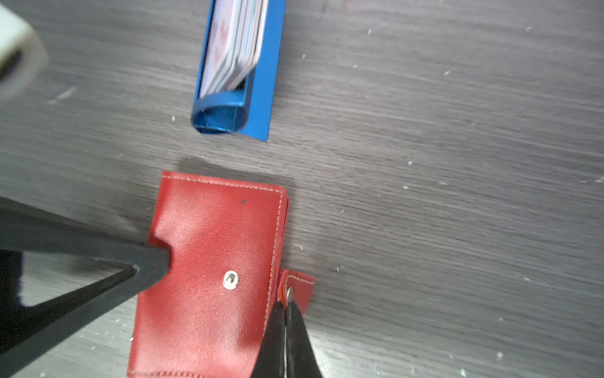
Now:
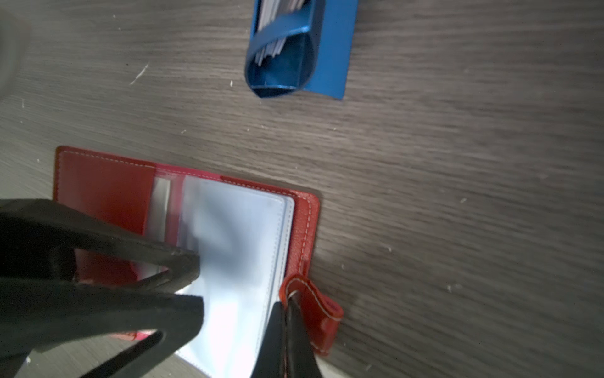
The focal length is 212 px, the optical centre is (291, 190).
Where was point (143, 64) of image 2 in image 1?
[69, 86]
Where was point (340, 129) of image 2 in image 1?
[265, 162]
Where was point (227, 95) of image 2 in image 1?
[169, 127]
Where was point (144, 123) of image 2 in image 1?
[67, 144]
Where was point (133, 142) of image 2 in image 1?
[51, 164]
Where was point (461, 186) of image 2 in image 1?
[340, 202]
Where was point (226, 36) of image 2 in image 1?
[169, 78]
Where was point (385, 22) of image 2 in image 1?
[293, 94]
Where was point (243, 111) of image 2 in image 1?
[184, 143]
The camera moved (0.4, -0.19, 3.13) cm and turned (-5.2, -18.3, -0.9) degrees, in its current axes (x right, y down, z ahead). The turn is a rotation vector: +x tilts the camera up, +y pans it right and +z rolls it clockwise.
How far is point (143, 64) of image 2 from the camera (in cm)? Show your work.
Match in image 1: (69, 86)
Lens distortion: small, but non-square pixels can throw off triangulation
Depth by eye ≈ 14.7 cm
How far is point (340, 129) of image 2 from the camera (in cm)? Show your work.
Match in image 1: (265, 162)
Lens distortion: small
With the camera's turn undone = (265, 162) rotated by (5.2, 18.3, 0.9) degrees = (334, 142)
Parallax in y = 142 - 129 = 13 px
Pixels from centre = 142 - 190 = -48 px
Depth = (focal length × move down - pixels from centre × move ahead) / parallax = (212 × (-0.19) - (-48) × 3.13) / 13 = (-40.28 - (-150.24)) / 13 = 109.96 / 13 = 8.5 cm
